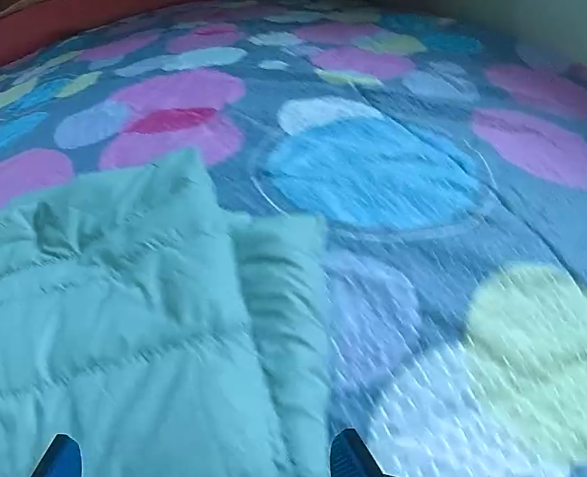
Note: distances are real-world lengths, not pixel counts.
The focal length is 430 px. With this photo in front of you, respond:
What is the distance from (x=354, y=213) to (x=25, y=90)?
23.80 inches

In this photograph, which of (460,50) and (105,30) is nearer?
(460,50)

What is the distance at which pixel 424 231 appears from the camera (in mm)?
237

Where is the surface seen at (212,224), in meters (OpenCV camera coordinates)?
(-0.038, -0.007, 0.202)

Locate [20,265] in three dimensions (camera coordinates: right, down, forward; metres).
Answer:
(-0.152, 0.010, 0.207)

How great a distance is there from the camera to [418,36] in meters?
0.58

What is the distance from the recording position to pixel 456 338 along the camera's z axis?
0.18m

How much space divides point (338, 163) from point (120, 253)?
6.40 inches

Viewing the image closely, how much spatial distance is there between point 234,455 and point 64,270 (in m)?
0.13

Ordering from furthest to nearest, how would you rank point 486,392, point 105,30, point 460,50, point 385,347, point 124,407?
point 105,30 > point 460,50 > point 385,347 > point 486,392 > point 124,407

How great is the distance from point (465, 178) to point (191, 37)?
0.53 meters

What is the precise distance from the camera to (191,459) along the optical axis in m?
0.13

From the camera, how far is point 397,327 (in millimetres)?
190

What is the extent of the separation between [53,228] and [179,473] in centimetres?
16.4

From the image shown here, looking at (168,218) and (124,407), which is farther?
(168,218)

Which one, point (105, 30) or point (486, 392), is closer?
point (486, 392)

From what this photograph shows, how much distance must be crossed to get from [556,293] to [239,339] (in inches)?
6.57

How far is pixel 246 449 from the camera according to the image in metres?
0.13

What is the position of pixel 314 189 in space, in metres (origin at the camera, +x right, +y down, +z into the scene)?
(0.014, -0.031, 0.274)

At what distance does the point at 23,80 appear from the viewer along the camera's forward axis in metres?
0.65

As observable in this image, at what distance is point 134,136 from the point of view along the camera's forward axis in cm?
35.6

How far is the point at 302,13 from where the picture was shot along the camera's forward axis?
0.75m

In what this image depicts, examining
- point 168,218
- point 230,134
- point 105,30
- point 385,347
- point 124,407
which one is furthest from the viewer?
point 105,30
